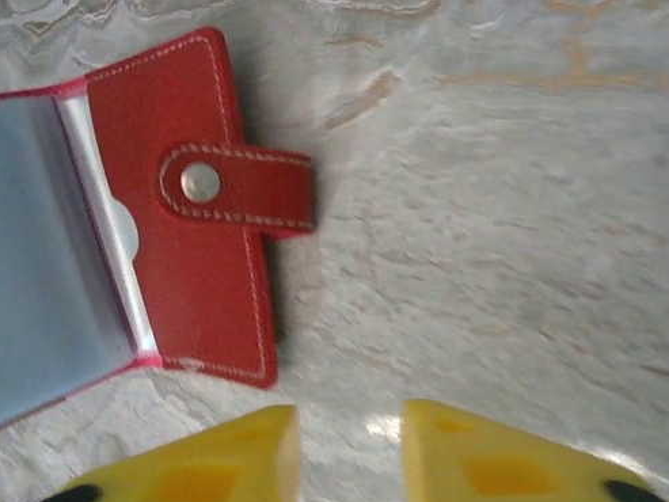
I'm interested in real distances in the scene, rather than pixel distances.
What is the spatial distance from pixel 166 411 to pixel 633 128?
176 mm

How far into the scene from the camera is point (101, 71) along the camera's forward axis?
0.519 ft

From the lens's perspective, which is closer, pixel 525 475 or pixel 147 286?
pixel 525 475

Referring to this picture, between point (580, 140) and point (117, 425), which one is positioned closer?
point (580, 140)

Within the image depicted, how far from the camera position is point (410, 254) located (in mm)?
134

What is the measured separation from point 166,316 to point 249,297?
3.7 centimetres

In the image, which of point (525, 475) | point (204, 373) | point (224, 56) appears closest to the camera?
point (525, 475)

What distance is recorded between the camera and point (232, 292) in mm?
153

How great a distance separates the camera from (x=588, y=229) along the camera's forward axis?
0.11 m

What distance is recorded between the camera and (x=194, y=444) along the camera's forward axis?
7.7 cm

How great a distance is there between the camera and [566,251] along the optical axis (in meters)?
0.11

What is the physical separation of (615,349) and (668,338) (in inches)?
0.40

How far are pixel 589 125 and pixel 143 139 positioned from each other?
11.9 cm

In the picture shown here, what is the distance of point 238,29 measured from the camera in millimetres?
159

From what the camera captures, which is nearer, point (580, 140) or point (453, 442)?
point (453, 442)

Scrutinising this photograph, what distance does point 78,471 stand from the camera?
239 mm

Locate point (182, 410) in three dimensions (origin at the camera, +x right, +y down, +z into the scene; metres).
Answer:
(-0.054, 0.057, 0.193)

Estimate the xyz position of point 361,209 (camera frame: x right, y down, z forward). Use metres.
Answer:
(0.007, -0.011, 0.141)

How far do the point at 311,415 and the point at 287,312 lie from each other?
3.1 centimetres

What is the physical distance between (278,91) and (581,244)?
3.63 inches

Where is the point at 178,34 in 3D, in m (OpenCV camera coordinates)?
(-0.052, -0.072, 0.174)

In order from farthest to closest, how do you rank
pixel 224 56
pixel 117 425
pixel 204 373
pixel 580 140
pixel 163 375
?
1. pixel 117 425
2. pixel 163 375
3. pixel 204 373
4. pixel 224 56
5. pixel 580 140

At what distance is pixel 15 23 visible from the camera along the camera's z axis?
233 millimetres
